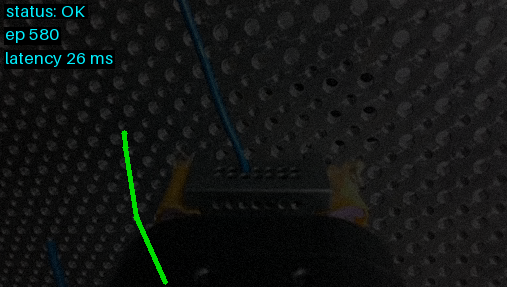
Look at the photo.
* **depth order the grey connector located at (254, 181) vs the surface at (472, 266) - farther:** the surface at (472, 266)
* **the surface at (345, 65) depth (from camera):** 225 millimeters
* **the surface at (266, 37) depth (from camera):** 230 millimeters
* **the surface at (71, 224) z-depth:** 348 millimeters
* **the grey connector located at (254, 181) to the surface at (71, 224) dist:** 290 millimeters
